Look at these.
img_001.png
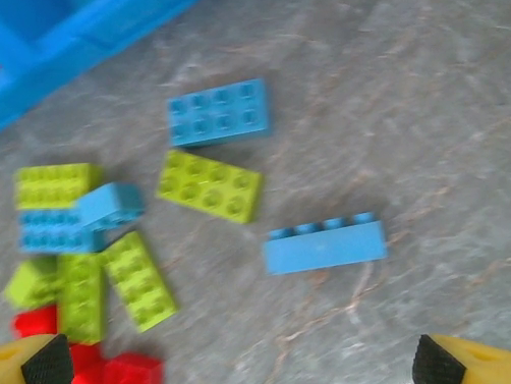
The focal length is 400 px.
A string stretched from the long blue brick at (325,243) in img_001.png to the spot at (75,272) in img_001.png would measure 18.7 cm.
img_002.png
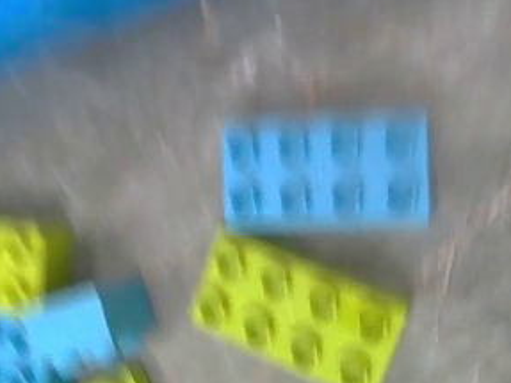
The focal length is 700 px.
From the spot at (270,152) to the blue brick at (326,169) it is 1.9 cm.
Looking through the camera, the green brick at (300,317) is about 21.6 cm away.
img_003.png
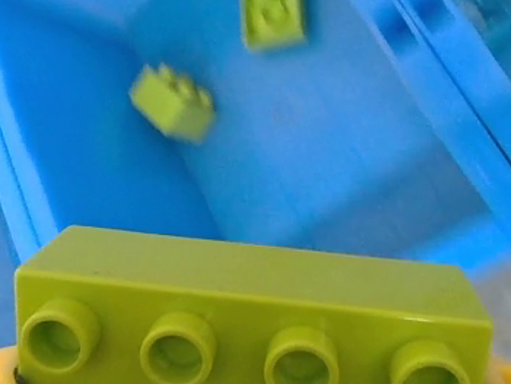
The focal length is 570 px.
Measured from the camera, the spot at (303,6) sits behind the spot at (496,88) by 13.8 cm.
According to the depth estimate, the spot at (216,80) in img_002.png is 24.3 cm from the camera.
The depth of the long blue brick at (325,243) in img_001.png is 21.1 cm.
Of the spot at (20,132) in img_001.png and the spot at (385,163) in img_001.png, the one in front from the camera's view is the spot at (385,163) in img_001.png.
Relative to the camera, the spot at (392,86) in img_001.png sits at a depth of 23.5 cm.
